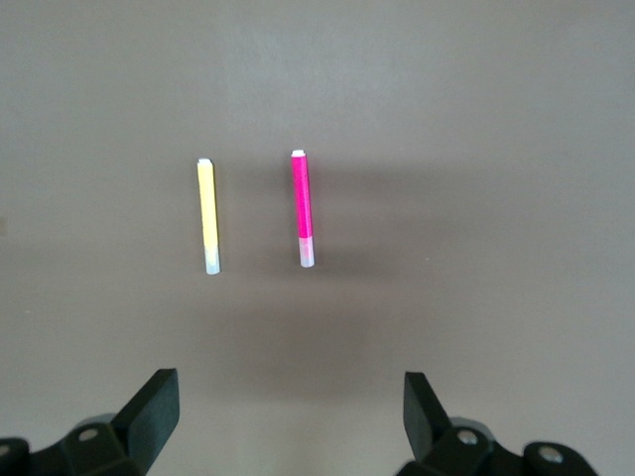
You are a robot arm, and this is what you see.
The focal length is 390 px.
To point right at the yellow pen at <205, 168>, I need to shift 109 mm left and 107 mm up.
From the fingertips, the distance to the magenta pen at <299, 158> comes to 286 mm.
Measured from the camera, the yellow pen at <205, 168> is 412 mm away.
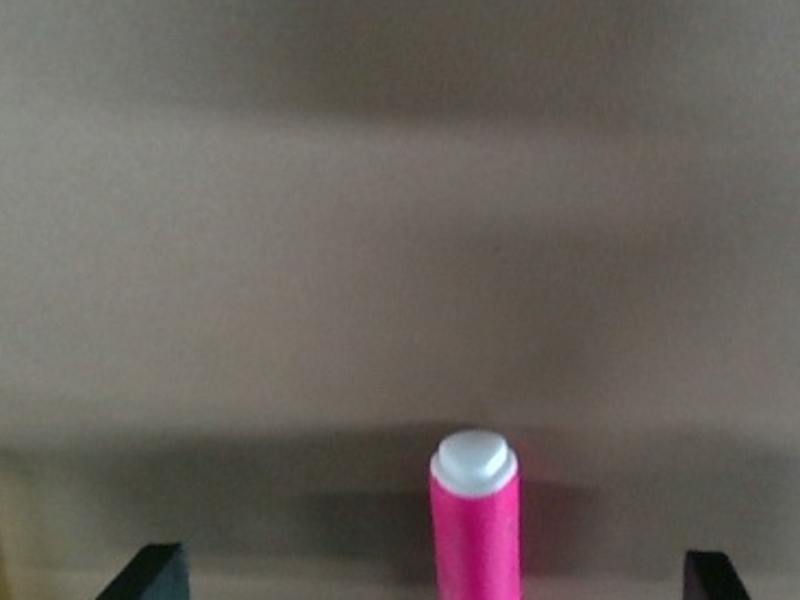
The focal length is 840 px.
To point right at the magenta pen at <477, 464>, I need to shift 7 mm right and 26 mm up.
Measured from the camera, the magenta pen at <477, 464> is 148 mm away.
